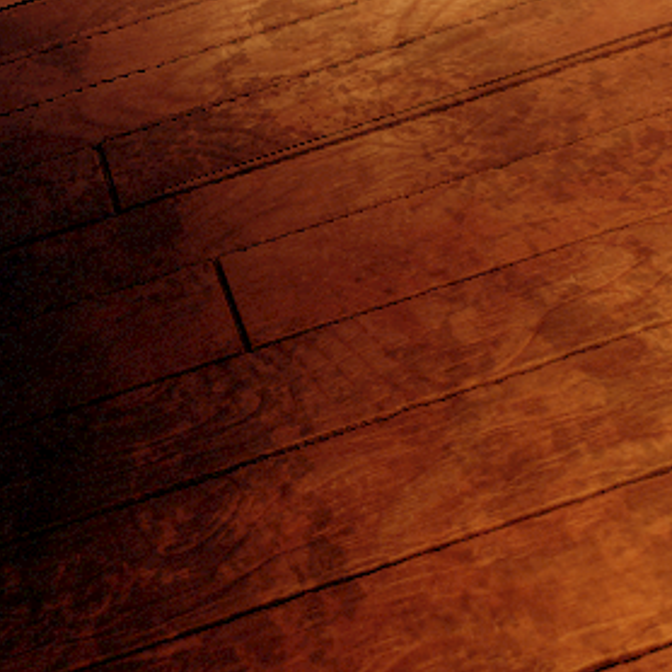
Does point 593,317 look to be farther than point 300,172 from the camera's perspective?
No

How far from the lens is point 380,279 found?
1837 millimetres

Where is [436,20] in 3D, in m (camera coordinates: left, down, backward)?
(-0.29, -0.93, -2.25)

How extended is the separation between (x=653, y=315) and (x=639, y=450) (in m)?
0.30

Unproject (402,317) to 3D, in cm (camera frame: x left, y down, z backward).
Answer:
(-13, -5, -179)

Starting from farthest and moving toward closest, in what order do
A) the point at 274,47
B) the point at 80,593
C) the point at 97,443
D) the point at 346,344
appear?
1. the point at 274,47
2. the point at 346,344
3. the point at 97,443
4. the point at 80,593

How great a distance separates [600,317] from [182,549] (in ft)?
3.22

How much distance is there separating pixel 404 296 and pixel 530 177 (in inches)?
18.0

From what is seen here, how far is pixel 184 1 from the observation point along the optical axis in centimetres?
233

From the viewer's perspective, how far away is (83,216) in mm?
1919

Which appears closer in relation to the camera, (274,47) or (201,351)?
(201,351)

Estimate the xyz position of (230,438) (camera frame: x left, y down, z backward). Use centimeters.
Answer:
(23, 20, -165)

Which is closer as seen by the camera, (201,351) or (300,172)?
(201,351)

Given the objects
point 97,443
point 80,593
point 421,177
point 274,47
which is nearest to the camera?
point 80,593

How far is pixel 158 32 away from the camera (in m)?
2.26

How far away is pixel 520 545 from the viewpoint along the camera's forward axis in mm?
1580

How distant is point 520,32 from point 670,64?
370mm

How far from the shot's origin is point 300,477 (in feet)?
5.32

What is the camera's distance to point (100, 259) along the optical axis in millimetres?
1856

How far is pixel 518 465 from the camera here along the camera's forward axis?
64.8 inches

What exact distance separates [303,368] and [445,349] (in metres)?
0.30

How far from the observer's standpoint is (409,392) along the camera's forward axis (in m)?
1.71

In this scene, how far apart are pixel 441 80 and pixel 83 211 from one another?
3.38 ft
